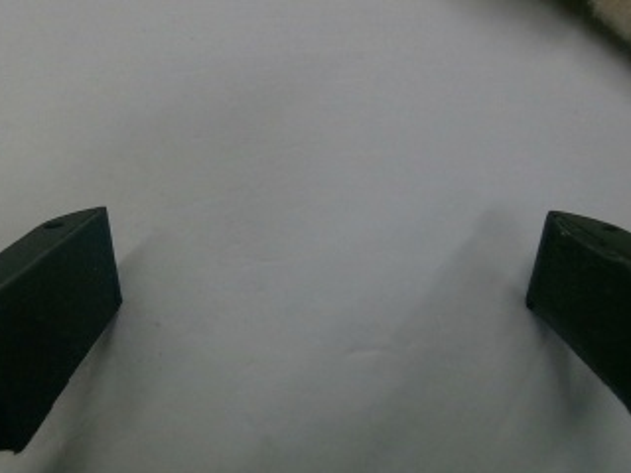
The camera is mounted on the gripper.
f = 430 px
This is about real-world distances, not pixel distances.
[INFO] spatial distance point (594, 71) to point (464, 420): 111 millimeters.
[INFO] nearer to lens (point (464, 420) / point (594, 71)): Point (464, 420).
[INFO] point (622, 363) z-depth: 67 millimeters.
